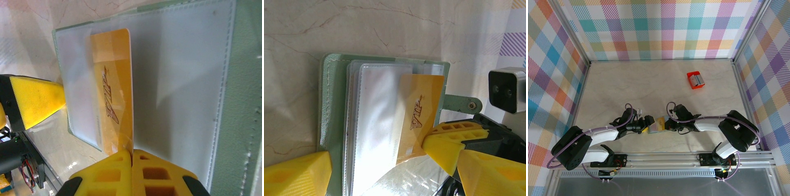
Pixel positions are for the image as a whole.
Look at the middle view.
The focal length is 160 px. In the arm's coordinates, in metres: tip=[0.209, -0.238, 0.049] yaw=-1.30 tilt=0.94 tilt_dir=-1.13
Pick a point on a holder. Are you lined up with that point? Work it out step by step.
Holder: pixel (331, 122)
Going straight down, the gripper lands at: (367, 146)
Offset right in the picture ≈ -0.019 m
Offset up in the picture ≈ 0.023 m
Picture right, in the arm's axes = (cos(yaw), sin(yaw)) = (cos(-1.30), sin(-1.30)) = (0.267, -0.964)
Picture up, in the arm's axes = (-sin(yaw), cos(yaw)) = (0.964, 0.267)
Move = offset right · picture right + offset up · picture up = -0.019 · (0.267, -0.964) + 0.023 · (0.964, 0.267) = (0.017, 0.024) m
New position = tip + move = (0.209, -0.238) + (0.017, 0.024) = (0.226, -0.214) m
Distance to move = √(0.017² + 0.024²) = 0.029 m
Lined up (within 0.02 m)? 0.029 ≥ 0.02, so no
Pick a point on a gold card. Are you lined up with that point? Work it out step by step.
Gold card: pixel (421, 110)
Going straight down, the gripper lands at: (367, 146)
Offset right in the picture ≈ 0.062 m
Offset up in the picture ≈ 0.007 m
Picture right, in the arm's axes = (cos(yaw), sin(yaw)) = (cos(-1.30), sin(-1.30)) = (0.267, -0.964)
Picture up, in the arm's axes = (-sin(yaw), cos(yaw)) = (0.964, 0.267)
Move = offset right · picture right + offset up · picture up = 0.062 · (0.267, -0.964) + 0.007 · (0.964, 0.267) = (0.023, -0.058) m
New position = tip + move = (0.209, -0.238) + (0.023, -0.058) = (0.232, -0.296) m
Distance to move = √(0.023² + (-0.058)²) = 0.062 m
Lined up (within 0.02 m)? 0.062 ≥ 0.02, so no
